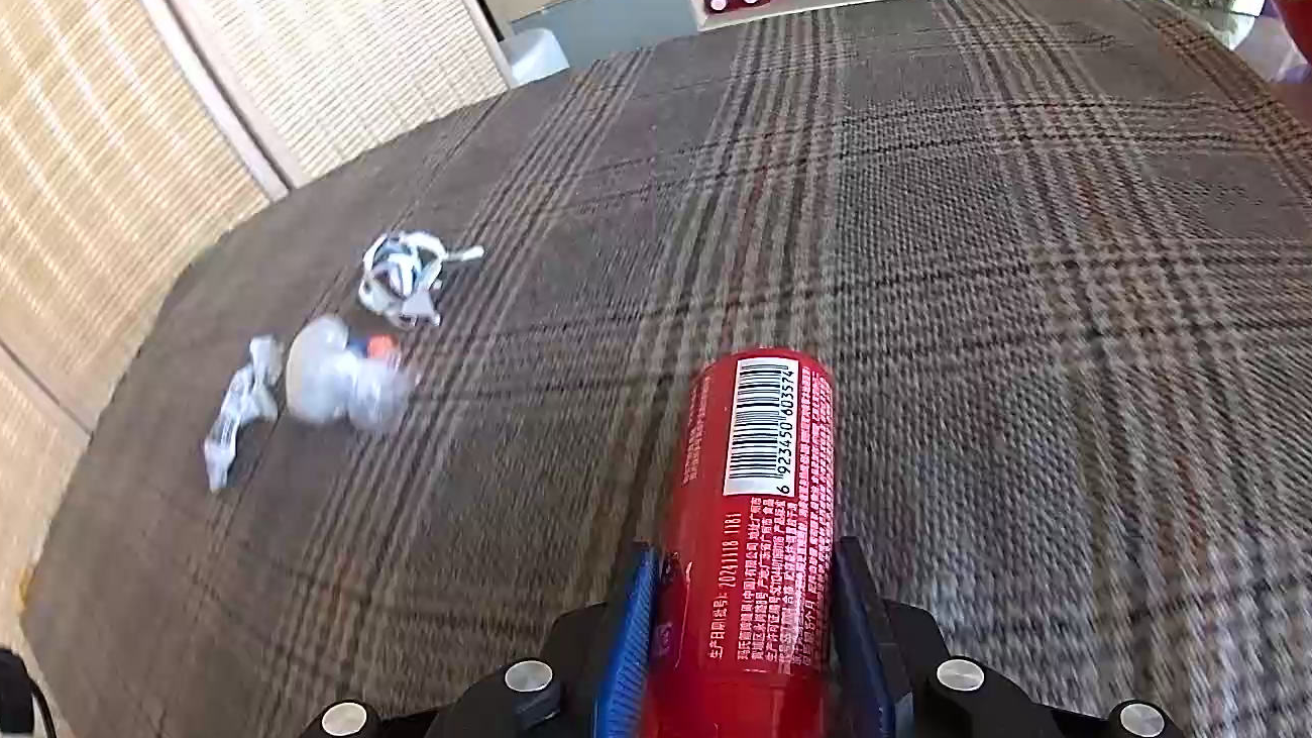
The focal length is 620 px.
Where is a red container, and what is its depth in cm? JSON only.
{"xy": [740, 630], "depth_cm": 10.1}
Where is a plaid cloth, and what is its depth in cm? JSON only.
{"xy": [1167, 434], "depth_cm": 12.5}
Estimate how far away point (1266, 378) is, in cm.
12.2
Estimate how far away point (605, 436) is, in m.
0.174
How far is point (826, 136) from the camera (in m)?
0.239
